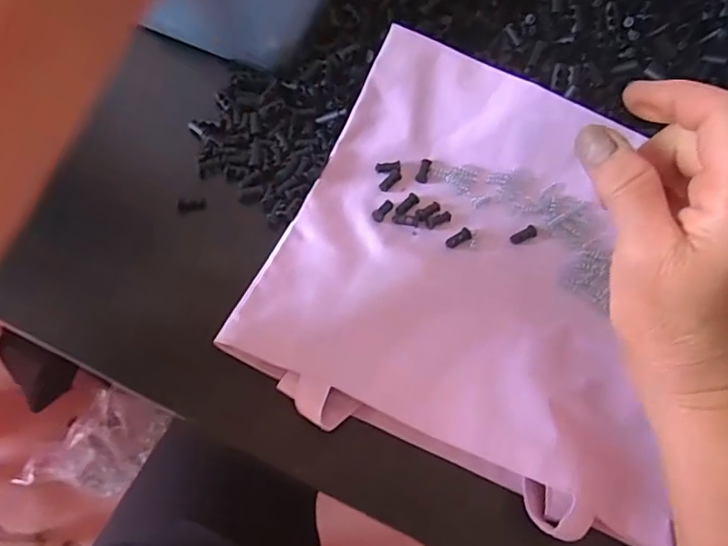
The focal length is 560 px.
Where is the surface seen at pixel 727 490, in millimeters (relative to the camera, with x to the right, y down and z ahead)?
(148, 88, 225)

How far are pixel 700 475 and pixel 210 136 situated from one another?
1.096 ft

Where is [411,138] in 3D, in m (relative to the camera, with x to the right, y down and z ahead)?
(0.032, -0.090, 0.372)

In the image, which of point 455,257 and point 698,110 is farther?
point 455,257

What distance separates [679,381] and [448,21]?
0.928ft

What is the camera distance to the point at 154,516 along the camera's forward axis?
1.509 ft

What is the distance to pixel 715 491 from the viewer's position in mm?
229

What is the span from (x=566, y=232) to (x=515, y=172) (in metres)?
0.05

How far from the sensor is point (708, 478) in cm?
23.0

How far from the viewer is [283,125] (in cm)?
38.1

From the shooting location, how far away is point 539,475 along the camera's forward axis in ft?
0.89

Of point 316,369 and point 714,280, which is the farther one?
point 316,369

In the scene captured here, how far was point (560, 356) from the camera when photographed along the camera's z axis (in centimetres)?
30.6

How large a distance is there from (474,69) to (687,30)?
0.473 feet

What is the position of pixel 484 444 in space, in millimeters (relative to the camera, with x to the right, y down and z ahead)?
(61, 87, 281)

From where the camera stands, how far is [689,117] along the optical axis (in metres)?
0.23

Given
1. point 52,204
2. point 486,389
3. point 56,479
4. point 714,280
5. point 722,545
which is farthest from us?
point 56,479

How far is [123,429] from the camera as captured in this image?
89.2cm

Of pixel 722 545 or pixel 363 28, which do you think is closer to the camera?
pixel 722 545

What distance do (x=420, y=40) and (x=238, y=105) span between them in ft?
0.43

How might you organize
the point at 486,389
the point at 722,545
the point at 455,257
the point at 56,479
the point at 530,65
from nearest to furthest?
1. the point at 722,545
2. the point at 486,389
3. the point at 455,257
4. the point at 530,65
5. the point at 56,479

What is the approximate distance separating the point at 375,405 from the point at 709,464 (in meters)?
0.15

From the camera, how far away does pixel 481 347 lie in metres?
0.30
